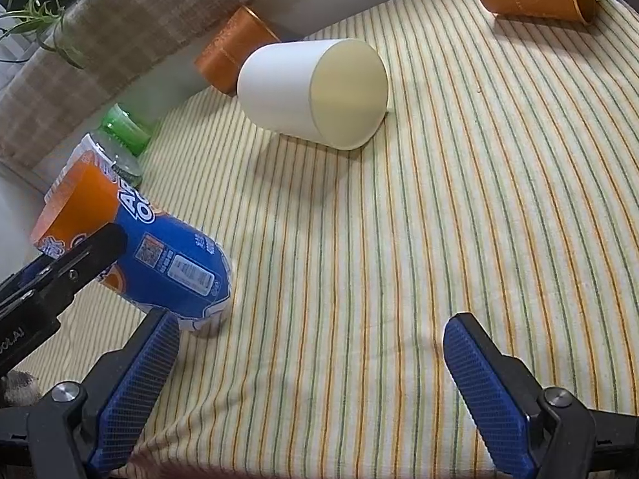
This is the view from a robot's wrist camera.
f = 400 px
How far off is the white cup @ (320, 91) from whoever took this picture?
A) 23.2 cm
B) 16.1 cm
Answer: A)
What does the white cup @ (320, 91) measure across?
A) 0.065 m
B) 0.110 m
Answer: A)
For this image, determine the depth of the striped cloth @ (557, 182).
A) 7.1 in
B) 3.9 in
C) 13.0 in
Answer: A)
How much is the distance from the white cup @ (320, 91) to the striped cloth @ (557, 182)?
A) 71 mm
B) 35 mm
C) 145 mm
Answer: C)
